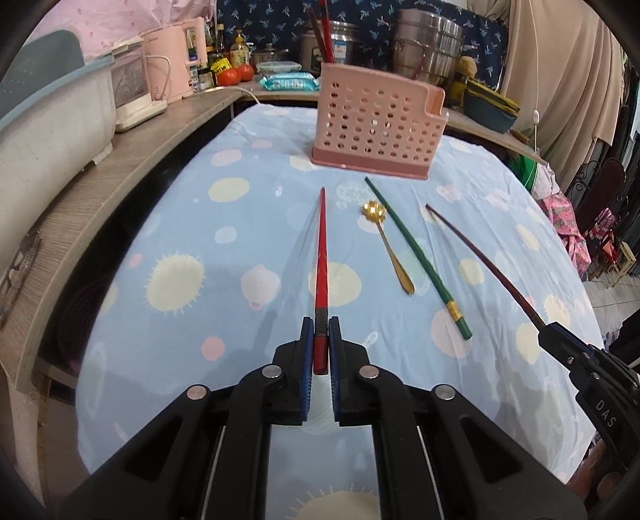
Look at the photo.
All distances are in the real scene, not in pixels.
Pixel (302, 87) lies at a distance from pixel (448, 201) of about 22.4 inches.
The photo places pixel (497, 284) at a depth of 9.0 inches.
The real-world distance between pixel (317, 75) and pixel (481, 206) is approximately 31.3 inches.
